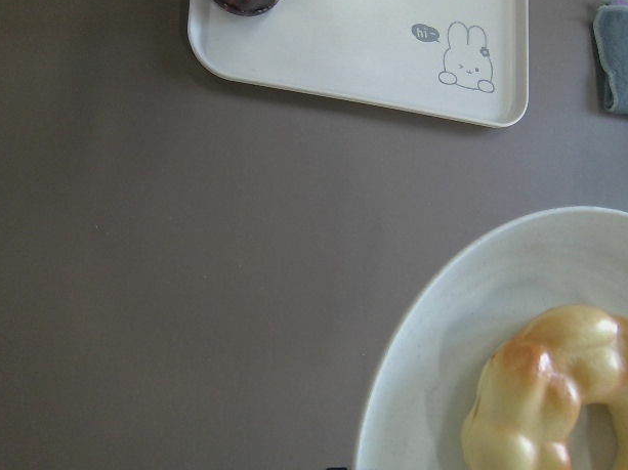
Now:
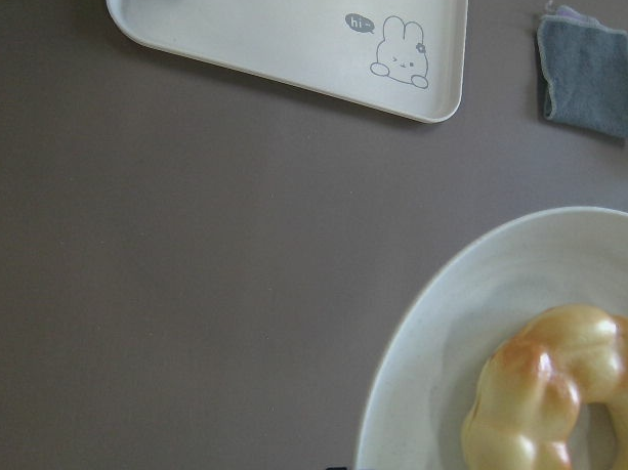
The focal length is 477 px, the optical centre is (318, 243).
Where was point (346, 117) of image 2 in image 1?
[419, 130]
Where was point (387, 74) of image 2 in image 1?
[455, 82]
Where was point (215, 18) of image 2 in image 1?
[289, 43]
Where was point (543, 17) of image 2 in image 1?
[599, 8]
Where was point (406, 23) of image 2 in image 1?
[469, 27]
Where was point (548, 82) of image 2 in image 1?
[608, 74]
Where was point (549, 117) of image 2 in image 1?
[610, 109]
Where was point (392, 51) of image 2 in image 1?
[458, 58]
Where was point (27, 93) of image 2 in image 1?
[121, 138]
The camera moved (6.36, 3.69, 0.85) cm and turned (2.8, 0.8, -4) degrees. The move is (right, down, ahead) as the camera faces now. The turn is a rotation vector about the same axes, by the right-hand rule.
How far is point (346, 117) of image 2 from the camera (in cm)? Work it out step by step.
Match in image 1: (419, 130)
Lens distortion: small
Without the rotation = (419, 130) rotated by (-2.8, -0.8, 4) degrees = (418, 162)
Disparity in x = 418 − 346 = 72 px
Pixels from centre = 418 − 318 = 100 px
Depth = (focal length × move right − pixels from centre × move ahead) / disparity = (477 × 6.36 − 100 × 0.85) / 72 = (3033.72 − 85) / 72 = 2948.72 / 72 = 41.0 cm
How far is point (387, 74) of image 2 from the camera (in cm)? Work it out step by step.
Match in image 1: (455, 82)
Lens distortion: small
Without the rotation = (455, 82) rotated by (-2.8, -0.8, 4) degrees = (456, 118)
Disparity in x = 456 − 387 = 69 px
Pixels from centre = 456 − 318 = 138 px
Depth = (focal length × move right − pixels from centre × move ahead) / disparity = (477 × 6.36 − 138 × 0.85) / 69 = (3033.72 − 117.3) / 69 = 2916.42 / 69 = 42.3 cm
